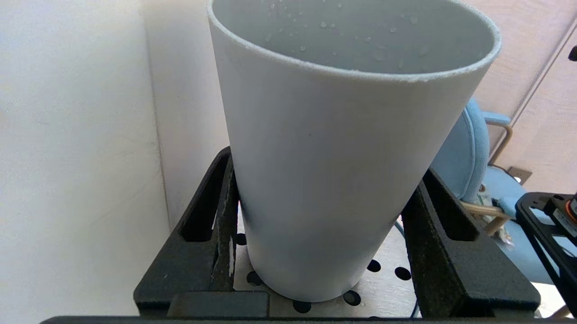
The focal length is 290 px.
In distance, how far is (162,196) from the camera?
0.121m

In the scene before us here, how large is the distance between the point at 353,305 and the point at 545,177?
1407 mm

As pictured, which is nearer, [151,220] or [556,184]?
[151,220]

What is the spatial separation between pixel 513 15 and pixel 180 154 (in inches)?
45.89

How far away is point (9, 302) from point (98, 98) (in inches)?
3.60

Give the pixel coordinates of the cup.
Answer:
[342, 158]

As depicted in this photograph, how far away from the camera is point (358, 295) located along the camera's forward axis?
0.152m

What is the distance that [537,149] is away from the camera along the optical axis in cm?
110.1

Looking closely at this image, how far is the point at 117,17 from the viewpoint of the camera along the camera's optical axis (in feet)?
0.271

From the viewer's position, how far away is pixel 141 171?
0.357 ft

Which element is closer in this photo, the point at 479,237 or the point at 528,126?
the point at 479,237

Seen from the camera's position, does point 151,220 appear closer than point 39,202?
No

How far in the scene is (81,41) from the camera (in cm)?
7.9

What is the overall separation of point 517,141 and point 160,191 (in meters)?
1.332

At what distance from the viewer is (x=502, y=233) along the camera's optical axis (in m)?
0.731

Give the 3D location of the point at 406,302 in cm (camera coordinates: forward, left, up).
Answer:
(14.9, -5.9, -7.1)

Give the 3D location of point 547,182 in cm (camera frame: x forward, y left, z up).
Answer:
(116.5, -102.4, -7.4)

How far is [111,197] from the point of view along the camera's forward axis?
0.347 feet
